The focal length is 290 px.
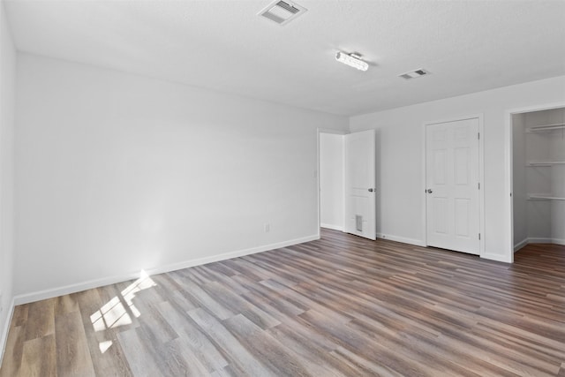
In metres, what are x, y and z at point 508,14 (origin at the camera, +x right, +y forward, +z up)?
(1.77, 2.25, 1.36)

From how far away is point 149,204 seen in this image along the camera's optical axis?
3658mm

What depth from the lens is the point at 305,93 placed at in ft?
14.3

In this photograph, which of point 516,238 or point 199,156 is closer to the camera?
point 199,156

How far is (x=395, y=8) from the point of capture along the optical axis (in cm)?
215

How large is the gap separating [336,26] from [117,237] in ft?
10.7

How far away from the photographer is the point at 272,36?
258 centimetres

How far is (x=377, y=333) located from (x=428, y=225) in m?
3.32

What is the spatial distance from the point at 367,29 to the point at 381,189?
3764 mm

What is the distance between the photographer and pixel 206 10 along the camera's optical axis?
2176 mm

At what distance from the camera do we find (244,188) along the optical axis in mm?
4582

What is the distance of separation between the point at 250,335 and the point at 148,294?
1.42 m

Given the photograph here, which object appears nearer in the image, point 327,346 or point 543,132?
point 327,346

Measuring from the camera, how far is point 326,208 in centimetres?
699

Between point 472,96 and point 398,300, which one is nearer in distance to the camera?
point 398,300

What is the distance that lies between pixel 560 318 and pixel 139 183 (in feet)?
14.8

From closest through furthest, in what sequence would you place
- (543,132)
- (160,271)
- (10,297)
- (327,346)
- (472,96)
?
(327,346) → (10,297) → (160,271) → (472,96) → (543,132)

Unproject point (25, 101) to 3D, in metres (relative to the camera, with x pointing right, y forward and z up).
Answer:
(-2.58, 2.89, 0.87)

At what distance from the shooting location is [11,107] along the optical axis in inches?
102

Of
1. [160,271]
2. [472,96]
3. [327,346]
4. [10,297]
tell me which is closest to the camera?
[327,346]

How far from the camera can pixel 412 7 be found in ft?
7.02

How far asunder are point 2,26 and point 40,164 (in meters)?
1.38

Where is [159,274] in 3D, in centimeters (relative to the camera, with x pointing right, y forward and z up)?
(-158, 369, -110)
